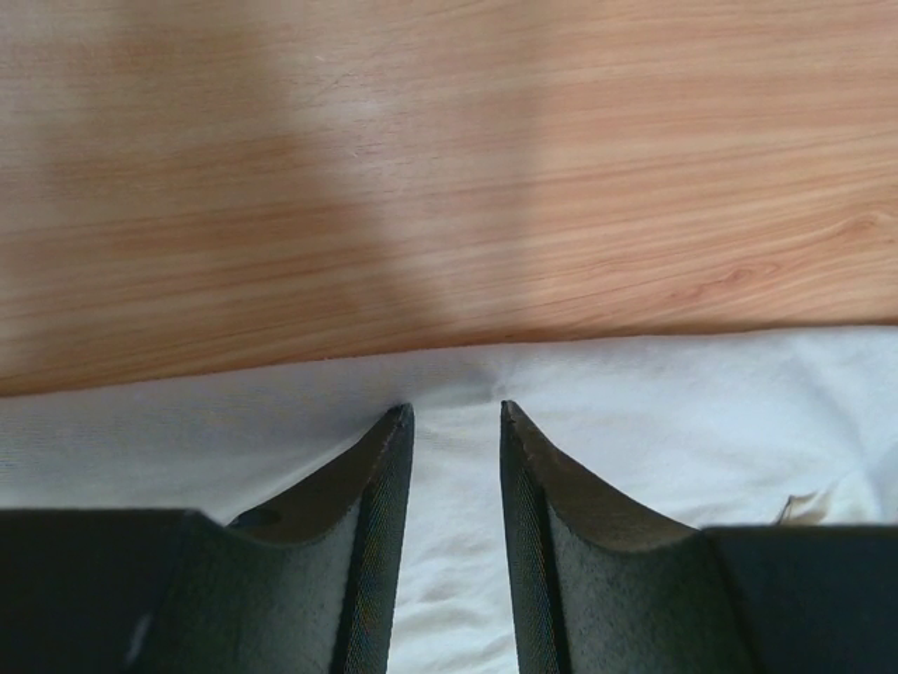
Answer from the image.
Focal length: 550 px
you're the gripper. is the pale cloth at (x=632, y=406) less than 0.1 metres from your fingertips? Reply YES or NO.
YES
